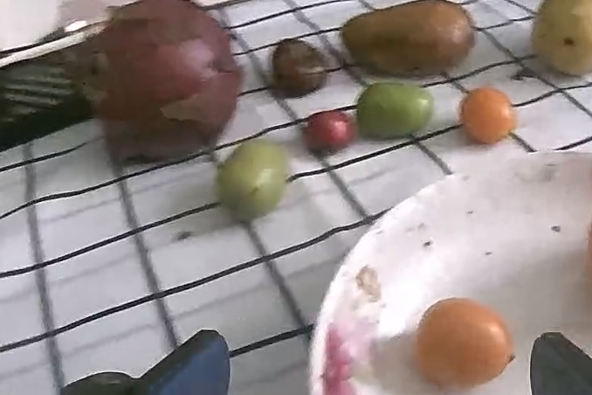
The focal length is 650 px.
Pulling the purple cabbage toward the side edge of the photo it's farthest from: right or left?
right
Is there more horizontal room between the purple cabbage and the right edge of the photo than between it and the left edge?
yes
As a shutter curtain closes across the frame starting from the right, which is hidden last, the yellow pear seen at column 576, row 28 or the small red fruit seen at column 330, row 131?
the small red fruit
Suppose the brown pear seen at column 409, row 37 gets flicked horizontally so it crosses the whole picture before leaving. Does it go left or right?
left
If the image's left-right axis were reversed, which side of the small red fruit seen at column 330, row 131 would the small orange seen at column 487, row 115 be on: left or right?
left
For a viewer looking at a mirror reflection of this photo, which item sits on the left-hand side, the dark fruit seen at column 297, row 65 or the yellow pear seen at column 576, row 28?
the yellow pear
